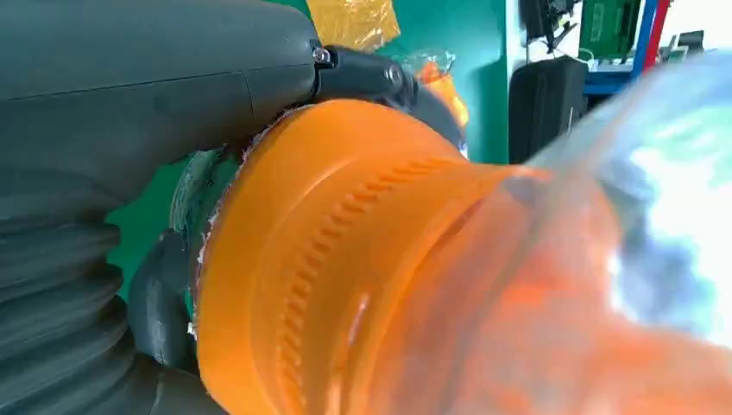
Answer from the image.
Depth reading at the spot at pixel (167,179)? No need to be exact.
281 mm
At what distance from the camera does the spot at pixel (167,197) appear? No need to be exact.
283 mm
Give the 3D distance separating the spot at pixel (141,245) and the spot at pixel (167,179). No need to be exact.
53 mm
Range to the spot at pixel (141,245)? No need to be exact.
276 mm
